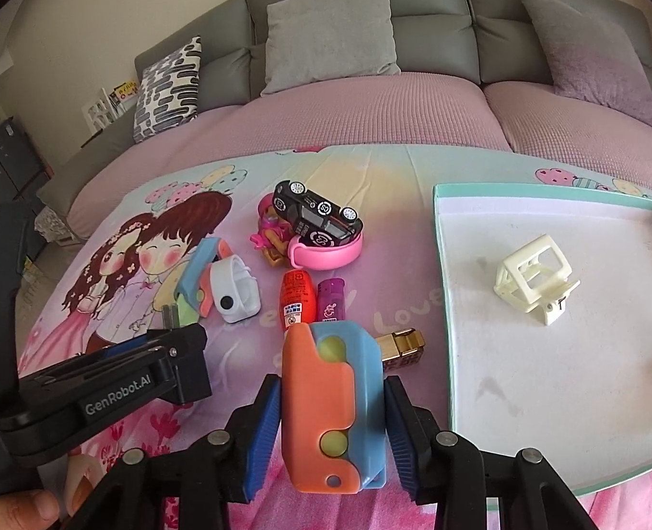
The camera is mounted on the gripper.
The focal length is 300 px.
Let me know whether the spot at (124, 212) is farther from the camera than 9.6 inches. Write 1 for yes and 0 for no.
1
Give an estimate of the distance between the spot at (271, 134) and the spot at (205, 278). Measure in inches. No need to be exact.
15
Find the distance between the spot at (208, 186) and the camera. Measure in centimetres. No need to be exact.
40
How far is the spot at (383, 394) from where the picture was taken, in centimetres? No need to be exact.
11
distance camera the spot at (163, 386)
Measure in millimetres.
101
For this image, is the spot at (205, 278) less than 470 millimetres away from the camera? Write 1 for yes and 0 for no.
1
